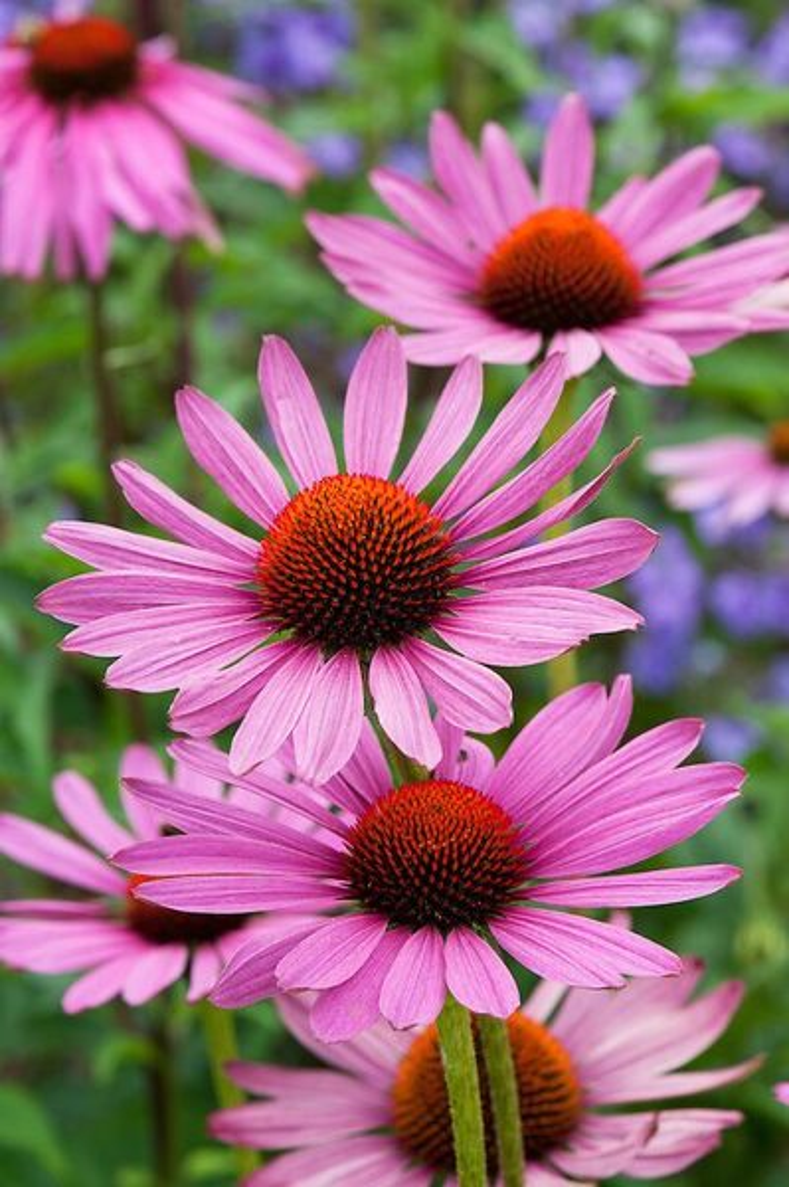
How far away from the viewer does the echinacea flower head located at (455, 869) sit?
0.51 meters

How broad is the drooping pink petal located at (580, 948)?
0.01 meters

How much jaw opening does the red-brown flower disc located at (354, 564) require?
0.03 meters

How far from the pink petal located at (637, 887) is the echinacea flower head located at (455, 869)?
0.03 meters

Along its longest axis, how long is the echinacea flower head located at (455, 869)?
0.10 meters

